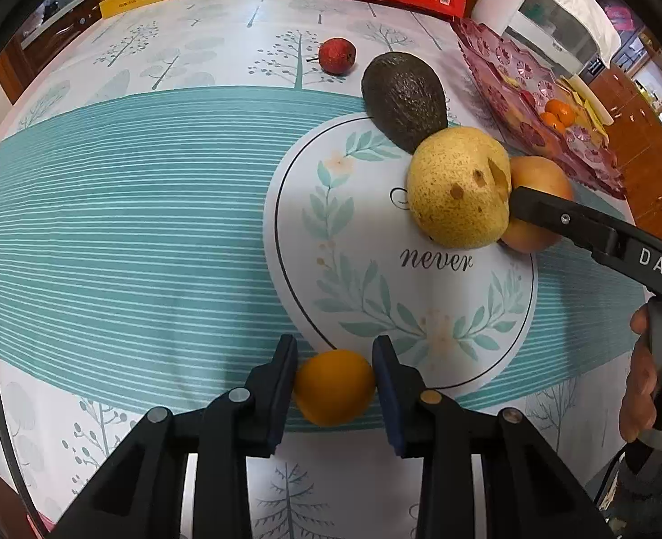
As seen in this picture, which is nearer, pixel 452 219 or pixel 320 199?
pixel 452 219

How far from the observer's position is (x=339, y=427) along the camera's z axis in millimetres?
120

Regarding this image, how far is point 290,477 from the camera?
107 mm

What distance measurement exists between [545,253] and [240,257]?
236 millimetres

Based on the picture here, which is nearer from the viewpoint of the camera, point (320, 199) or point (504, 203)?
point (504, 203)

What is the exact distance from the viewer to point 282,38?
21.0 centimetres

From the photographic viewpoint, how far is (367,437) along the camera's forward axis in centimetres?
12.1

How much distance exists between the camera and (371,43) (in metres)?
0.235

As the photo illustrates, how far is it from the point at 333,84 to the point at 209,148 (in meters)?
0.118

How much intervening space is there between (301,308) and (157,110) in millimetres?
187

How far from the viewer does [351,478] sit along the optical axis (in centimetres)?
11.2

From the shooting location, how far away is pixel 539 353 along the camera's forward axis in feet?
0.510

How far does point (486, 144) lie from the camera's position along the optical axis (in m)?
0.121

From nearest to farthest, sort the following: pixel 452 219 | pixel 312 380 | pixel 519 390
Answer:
1. pixel 312 380
2. pixel 452 219
3. pixel 519 390

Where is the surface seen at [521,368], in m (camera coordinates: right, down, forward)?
(0.132, 0.067, 0.149)

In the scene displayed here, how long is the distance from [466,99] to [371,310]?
0.844ft

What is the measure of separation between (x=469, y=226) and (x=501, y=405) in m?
0.118

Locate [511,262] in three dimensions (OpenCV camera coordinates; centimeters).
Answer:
(13.3, -0.6, 17.2)

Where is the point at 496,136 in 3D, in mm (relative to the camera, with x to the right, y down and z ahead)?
(167, -136, 221)

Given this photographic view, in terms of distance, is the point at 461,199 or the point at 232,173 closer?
the point at 461,199

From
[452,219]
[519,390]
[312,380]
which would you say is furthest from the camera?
[519,390]

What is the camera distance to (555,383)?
0.151 meters

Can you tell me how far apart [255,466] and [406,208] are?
16.8 centimetres
